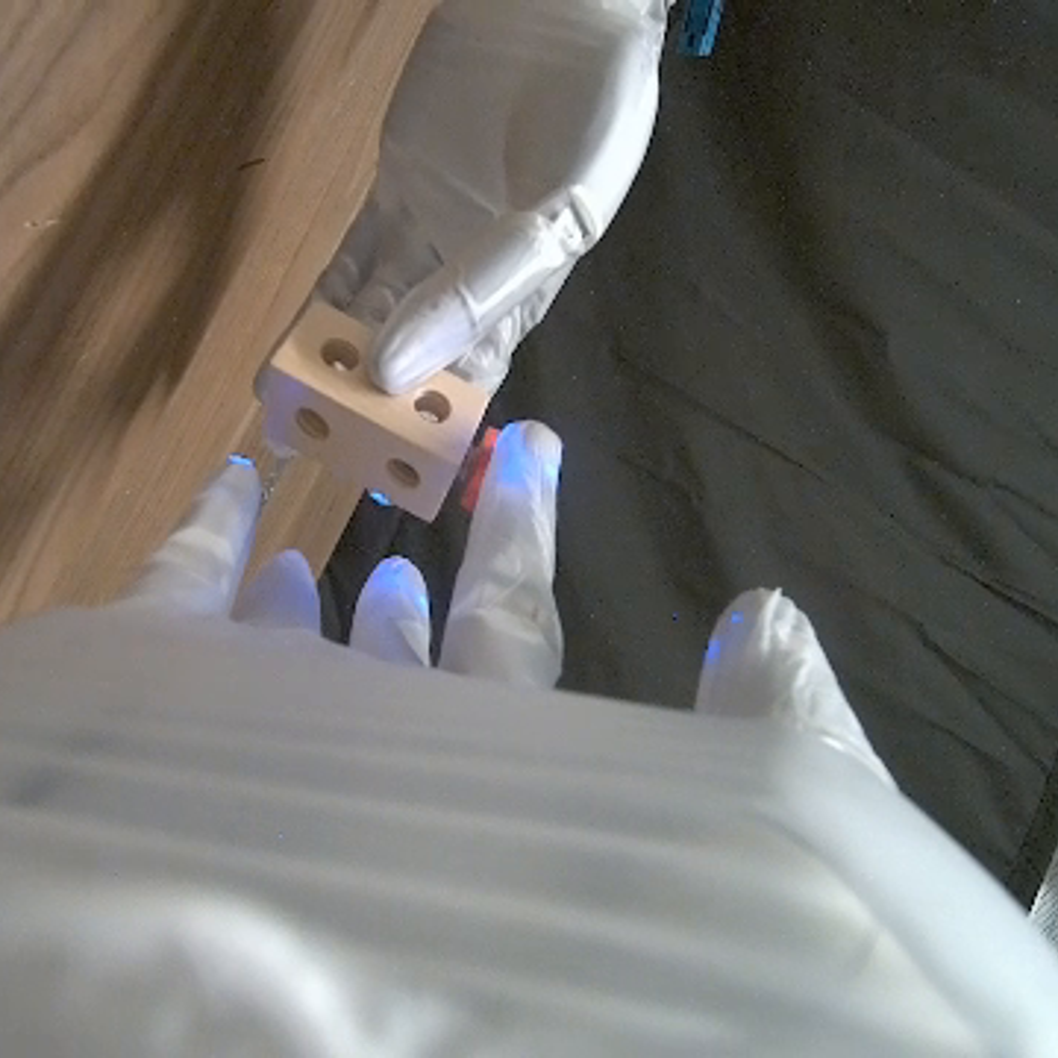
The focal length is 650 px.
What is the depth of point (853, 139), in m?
0.758
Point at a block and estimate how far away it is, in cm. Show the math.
Location: (371, 418)
Edge pixels: (268, 362), (459, 466)
Size in the image = sqrt((459 - 268)^2 + (466 - 362)^2) = 217 px
Real size: about 6.2 cm
Distance from the camera = focal length * real size / size in the image = 650 * 6.2 / 217 = 18.6 cm
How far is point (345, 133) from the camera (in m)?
0.359
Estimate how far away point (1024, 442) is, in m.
0.739
